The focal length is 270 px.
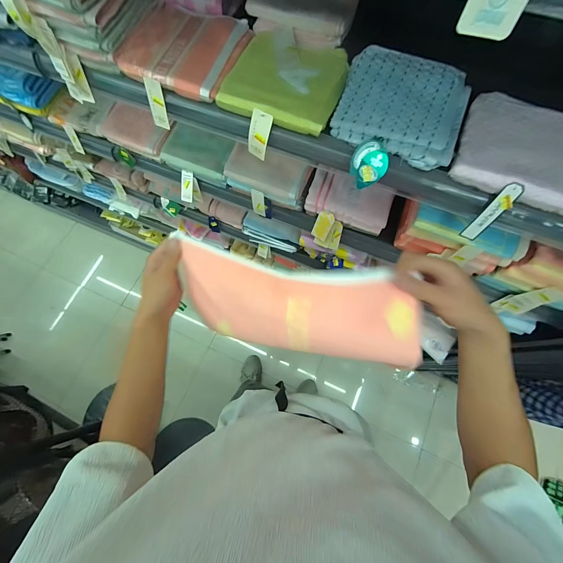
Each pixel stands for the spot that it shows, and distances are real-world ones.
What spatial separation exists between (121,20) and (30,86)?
1.621ft

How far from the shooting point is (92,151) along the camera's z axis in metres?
0.84

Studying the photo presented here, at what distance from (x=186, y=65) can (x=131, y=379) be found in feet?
1.73

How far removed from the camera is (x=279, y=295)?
346 mm

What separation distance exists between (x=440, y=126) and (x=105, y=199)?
151.6cm

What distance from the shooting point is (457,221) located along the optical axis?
18.83 inches

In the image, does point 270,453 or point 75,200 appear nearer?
point 270,453

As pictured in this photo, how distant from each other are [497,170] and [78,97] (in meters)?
0.78

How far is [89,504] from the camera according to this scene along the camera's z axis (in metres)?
0.28

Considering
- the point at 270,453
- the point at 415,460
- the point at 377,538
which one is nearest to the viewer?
the point at 377,538

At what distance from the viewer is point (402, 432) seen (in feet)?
4.83

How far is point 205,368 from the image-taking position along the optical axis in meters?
1.57

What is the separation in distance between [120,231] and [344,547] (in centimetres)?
196.0

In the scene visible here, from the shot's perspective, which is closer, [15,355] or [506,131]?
[506,131]

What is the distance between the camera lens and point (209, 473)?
1.016ft

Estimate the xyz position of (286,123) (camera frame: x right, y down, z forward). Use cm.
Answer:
(0.7, -25.2, 42.6)

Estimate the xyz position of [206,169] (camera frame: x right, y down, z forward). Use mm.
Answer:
(-194, -290, 684)

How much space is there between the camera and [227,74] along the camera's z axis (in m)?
0.45

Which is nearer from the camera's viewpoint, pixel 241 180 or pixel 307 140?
pixel 307 140

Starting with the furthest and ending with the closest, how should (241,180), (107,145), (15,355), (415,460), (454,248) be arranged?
(15,355) > (415,460) > (107,145) > (241,180) > (454,248)

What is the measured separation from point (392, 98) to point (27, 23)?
0.60 meters

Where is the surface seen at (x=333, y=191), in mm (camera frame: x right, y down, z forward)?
(116, -202, 598)

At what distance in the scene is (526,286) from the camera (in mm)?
542
